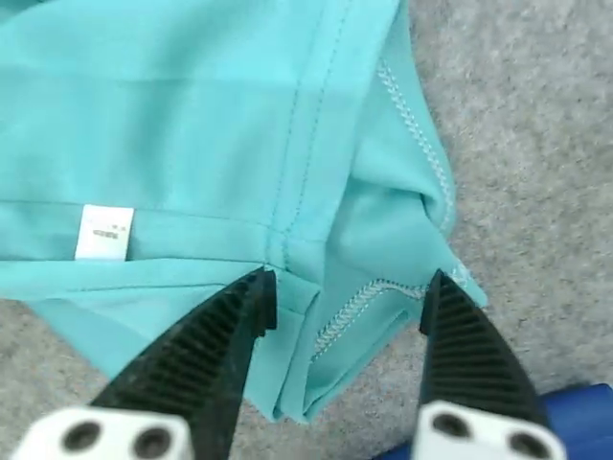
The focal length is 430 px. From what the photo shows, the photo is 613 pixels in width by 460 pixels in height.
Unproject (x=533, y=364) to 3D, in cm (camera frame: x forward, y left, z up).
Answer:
(18.7, -9.9, -5.9)

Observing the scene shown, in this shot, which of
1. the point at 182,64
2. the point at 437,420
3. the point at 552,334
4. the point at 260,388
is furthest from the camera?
the point at 552,334

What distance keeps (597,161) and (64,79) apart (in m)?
0.180

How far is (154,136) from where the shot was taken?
0.436 feet

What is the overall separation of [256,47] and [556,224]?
127 millimetres

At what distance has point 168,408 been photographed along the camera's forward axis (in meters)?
0.082

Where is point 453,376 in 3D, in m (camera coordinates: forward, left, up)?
(0.089, -0.031, -0.030)

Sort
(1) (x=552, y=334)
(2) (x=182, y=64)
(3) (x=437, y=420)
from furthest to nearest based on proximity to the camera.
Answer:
(1) (x=552, y=334) > (2) (x=182, y=64) > (3) (x=437, y=420)

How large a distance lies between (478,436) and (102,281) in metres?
0.117

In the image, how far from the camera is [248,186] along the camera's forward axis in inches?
5.32

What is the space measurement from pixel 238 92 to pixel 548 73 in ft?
0.337

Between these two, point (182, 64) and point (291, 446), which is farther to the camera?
point (291, 446)

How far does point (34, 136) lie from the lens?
0.133 meters

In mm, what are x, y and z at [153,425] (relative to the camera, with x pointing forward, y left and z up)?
(74, 25, -34)

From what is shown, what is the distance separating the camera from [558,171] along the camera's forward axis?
0.157m

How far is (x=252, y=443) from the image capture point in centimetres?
19.4

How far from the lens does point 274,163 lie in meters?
0.132

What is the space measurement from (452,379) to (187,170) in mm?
94

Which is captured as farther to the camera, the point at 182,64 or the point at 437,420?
the point at 182,64

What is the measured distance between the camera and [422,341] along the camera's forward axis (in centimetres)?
17.9

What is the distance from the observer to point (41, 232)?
0.141 m

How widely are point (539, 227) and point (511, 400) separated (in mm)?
102

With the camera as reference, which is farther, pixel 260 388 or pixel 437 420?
pixel 260 388
